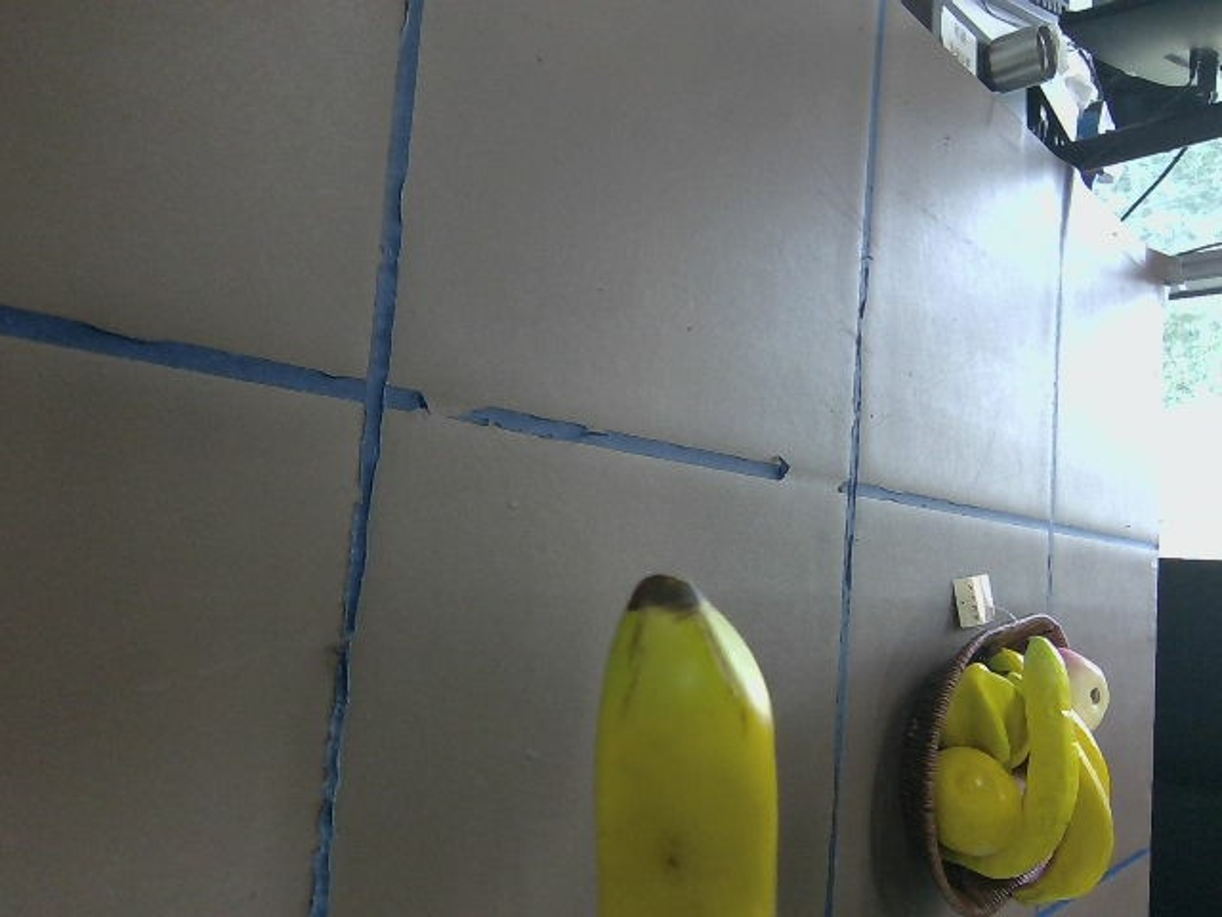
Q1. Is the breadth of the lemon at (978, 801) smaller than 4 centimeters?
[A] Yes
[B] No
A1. [B]

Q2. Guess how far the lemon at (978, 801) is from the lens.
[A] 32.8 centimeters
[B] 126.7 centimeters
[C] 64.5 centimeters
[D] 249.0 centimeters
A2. [C]

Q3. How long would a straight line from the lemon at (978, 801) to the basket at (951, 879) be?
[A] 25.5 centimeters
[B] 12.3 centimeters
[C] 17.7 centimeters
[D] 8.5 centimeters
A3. [D]

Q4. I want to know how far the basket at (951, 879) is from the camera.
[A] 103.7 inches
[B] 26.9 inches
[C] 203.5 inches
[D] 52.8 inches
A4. [B]

